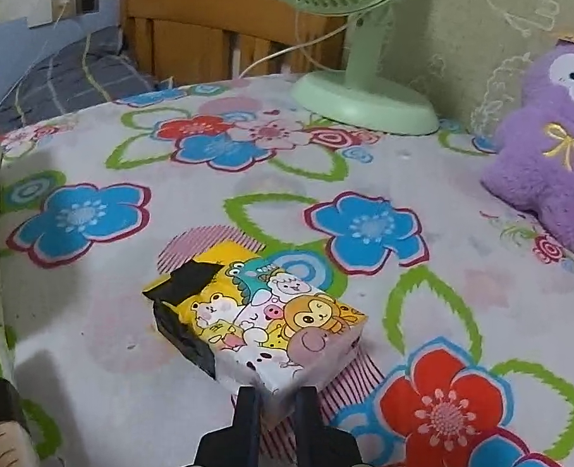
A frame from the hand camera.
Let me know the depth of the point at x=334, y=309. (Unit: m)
0.136 m.
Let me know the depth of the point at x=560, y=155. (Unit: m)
0.251 m.
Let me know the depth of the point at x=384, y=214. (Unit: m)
0.250 m.
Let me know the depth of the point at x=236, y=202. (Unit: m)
0.241 m.
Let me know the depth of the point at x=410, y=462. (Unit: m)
0.121 m.
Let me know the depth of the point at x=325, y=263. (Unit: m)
0.204 m.
